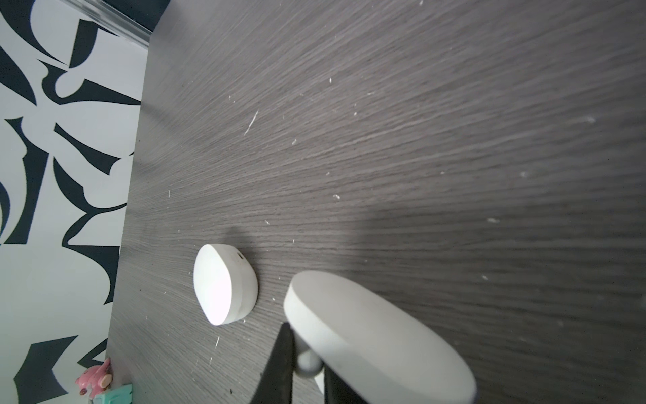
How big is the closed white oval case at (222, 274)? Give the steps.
Physical span: about 5.2 cm
Opposite edges: (213, 244), (237, 320)
Span in pixels = sqrt((237 - 213)^2 + (320 - 244)^2) = 80 px
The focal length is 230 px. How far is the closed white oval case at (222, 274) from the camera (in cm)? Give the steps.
Distance = focal length * physical span / span in pixels = 230 * 5.2 / 80 = 14.9 cm
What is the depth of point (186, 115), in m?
0.307
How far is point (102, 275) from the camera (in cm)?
48.8
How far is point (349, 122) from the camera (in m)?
0.130
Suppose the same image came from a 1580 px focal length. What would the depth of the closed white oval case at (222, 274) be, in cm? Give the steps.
Distance = focal length * physical span / span in pixels = 1580 * 5.2 / 80 = 102.7 cm
